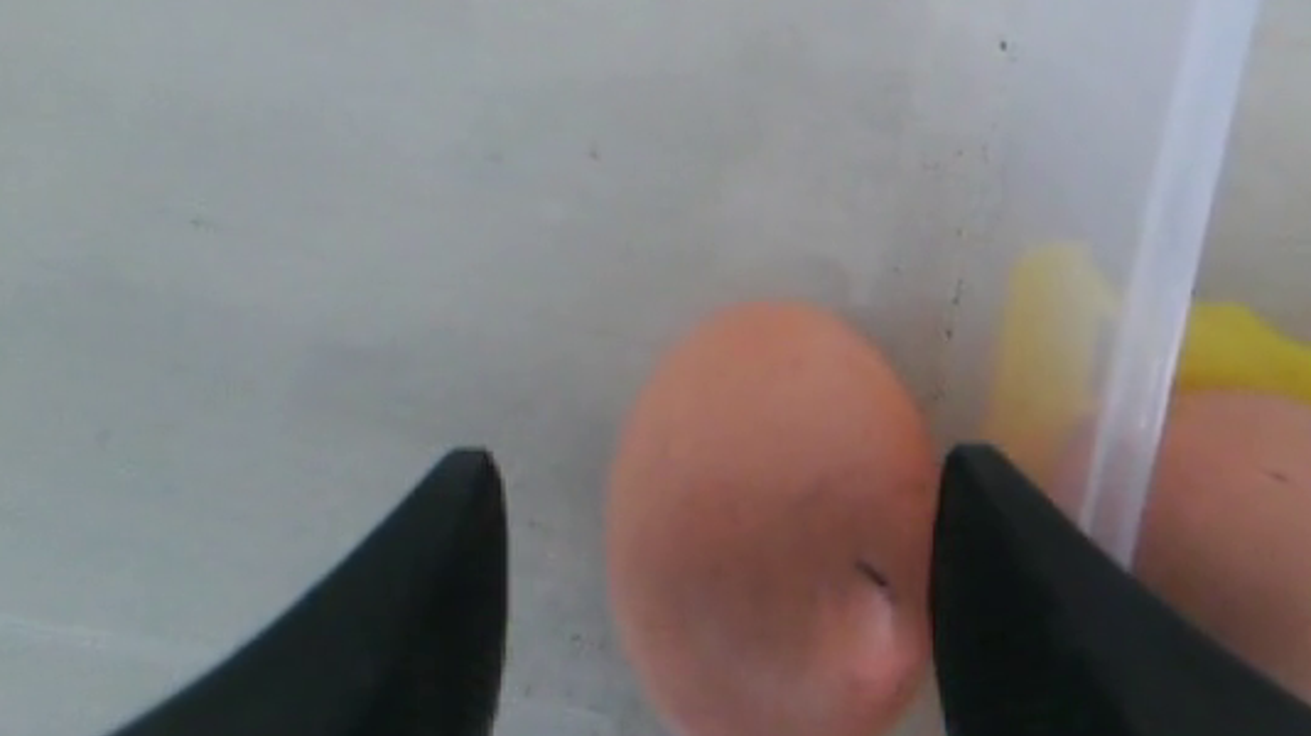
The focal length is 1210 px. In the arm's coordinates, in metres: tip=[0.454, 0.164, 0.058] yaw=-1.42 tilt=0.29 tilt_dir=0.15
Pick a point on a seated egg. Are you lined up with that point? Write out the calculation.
Seated egg: pixel (1299, 558)
Where the gripper would land: (722, 471)
Gap right in the image: about 0.056 m
Gap up in the image: about 0.000 m
Image right, in the arm's axes = (cos(yaw), sin(yaw)) = (cos(-1.42), sin(-1.42)) = (0.150, -0.989)
Image up, in the arm's axes = (-sin(yaw), cos(yaw)) = (0.989, 0.150)
Move = gap right * image right + gap up * image up = 0.056 * (0.150, -0.989) + 0.000 * (0.989, 0.150) = (0.008, -0.055) m
Goal = tip + move = (0.454, 0.164) + (0.008, -0.055) = (0.462, 0.109) m
Distance to move = sqrt(0.008^2 + (-0.055)^2) = 0.056 m
Lined up (within 0.02 m)? 0.056 >= 0.02, so no
